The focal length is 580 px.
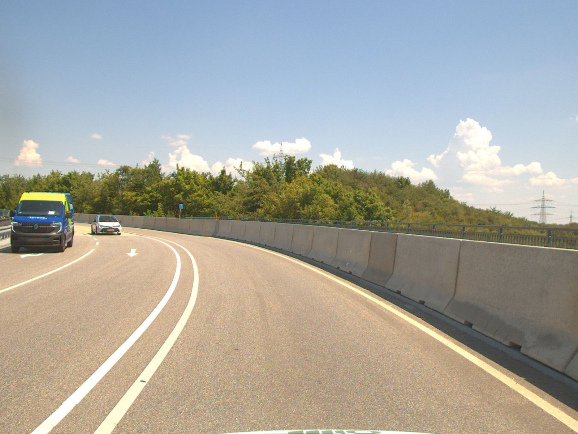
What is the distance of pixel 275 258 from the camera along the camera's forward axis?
21.5m

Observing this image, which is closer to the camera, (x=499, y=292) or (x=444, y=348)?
(x=444, y=348)

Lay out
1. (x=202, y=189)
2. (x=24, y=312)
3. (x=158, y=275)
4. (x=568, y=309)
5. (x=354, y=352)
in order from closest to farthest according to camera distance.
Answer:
(x=568, y=309) → (x=354, y=352) → (x=24, y=312) → (x=158, y=275) → (x=202, y=189)

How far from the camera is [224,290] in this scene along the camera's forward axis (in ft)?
40.1

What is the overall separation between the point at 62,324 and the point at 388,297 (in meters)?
5.89

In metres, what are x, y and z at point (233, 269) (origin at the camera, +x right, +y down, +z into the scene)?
(-1.64, 1.47, 17.32)

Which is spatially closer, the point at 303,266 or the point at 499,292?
the point at 499,292

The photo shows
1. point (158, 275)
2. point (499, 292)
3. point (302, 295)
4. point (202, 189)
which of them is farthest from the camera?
point (202, 189)

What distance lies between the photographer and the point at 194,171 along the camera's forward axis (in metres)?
78.1

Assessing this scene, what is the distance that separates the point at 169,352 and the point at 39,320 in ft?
10.3

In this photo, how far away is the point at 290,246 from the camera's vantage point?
2486 centimetres

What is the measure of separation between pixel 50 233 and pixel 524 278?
72.1 ft

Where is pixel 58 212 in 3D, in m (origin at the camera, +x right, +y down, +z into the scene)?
(-10.13, -0.20, 25.96)

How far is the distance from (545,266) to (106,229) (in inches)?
1614

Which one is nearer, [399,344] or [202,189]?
[399,344]

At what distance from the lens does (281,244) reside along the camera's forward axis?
86.9 feet

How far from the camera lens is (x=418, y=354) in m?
6.48

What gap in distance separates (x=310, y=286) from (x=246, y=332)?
5.39 metres

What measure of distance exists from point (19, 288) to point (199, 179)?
6397 cm

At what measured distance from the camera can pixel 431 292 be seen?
32.6ft

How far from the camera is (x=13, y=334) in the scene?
7.83 meters

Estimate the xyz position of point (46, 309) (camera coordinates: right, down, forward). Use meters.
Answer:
(-4.03, 1.46, 9.80)

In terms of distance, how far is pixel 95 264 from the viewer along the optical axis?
749 inches
